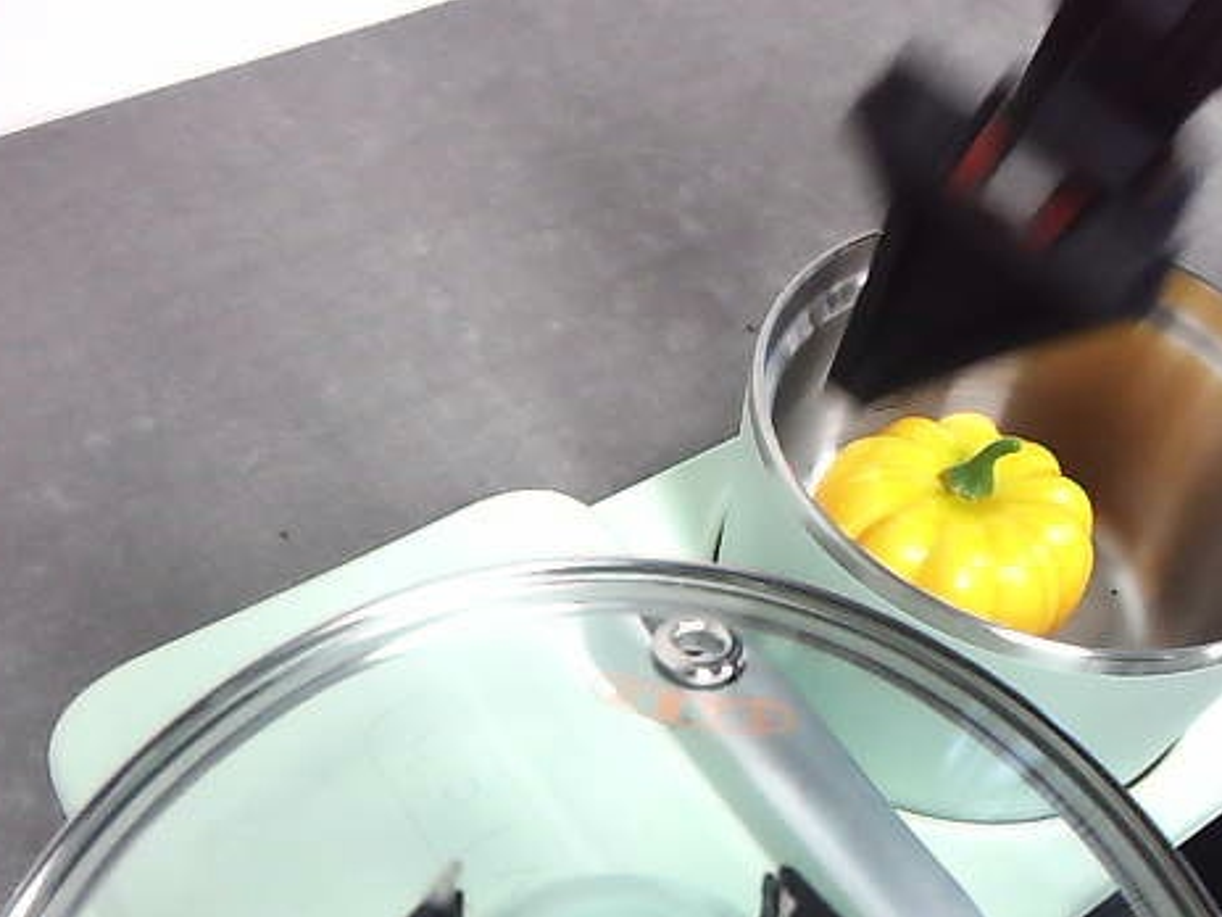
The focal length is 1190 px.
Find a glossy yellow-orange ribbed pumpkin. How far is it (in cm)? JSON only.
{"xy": [962, 520], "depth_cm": 33.6}
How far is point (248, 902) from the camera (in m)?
0.281
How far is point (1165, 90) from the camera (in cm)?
24.8
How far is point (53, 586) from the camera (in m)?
0.432
